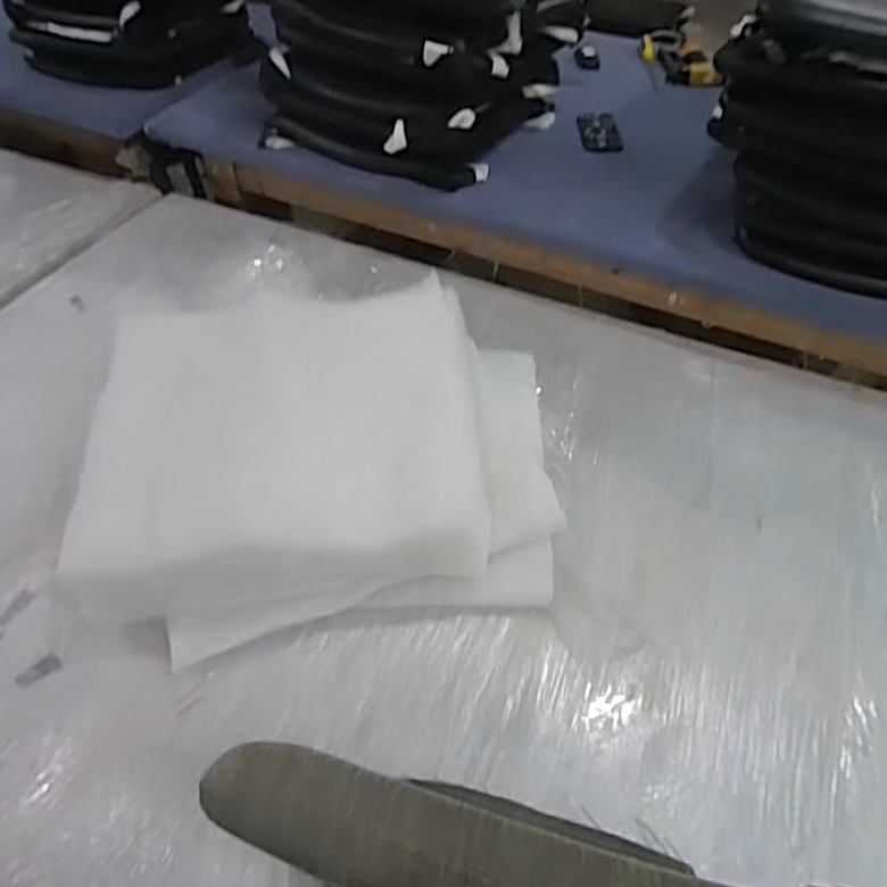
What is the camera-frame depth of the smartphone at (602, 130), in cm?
157.1
